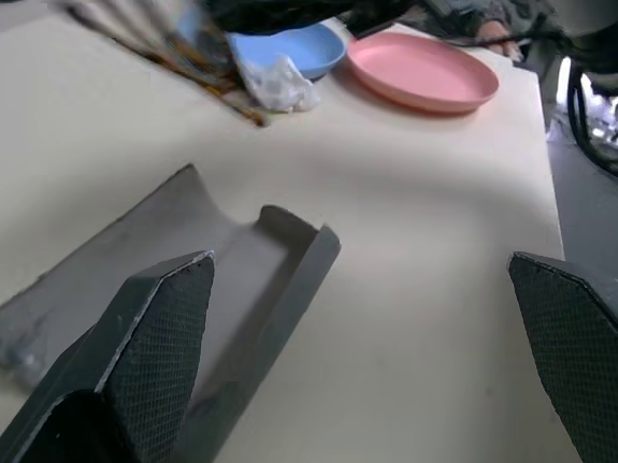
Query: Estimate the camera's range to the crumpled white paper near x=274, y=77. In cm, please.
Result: 41.4
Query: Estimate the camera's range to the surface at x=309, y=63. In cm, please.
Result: 50.9
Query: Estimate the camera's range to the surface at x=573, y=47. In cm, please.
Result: 25.2
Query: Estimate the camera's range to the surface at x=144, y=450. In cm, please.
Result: 6.5
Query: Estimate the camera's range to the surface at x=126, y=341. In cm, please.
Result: 6.3
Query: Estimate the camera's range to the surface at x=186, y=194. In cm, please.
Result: 30.6
